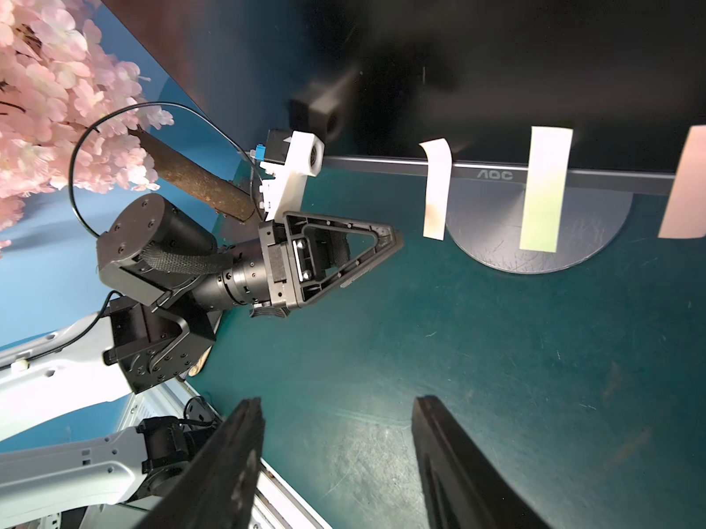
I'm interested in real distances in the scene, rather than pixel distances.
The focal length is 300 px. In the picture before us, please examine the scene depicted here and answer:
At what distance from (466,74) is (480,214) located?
265mm

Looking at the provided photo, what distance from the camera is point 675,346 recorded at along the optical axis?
30.5cm

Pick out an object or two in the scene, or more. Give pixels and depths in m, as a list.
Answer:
- pale pink sticky note (435, 192): 0.242 m

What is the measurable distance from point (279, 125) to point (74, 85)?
25.8cm

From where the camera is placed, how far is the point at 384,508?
0.379 metres

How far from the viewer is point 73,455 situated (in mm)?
332

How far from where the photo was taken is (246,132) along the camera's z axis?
324 millimetres

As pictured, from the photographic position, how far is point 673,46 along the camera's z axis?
0.413 ft

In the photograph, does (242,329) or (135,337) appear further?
(242,329)

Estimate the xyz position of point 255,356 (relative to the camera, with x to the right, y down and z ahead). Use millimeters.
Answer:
(-179, 155, 534)

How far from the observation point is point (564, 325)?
0.346 metres

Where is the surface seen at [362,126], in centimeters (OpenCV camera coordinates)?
(0.7, -10.6, 24.0)

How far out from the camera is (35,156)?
0.301 meters

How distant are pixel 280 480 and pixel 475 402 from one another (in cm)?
30.4

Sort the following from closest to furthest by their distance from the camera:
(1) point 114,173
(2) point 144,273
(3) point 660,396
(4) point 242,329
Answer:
(2) point 144,273 < (3) point 660,396 < (1) point 114,173 < (4) point 242,329

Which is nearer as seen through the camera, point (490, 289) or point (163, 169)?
point (490, 289)

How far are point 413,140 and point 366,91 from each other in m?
0.051

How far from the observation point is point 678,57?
0.423ft
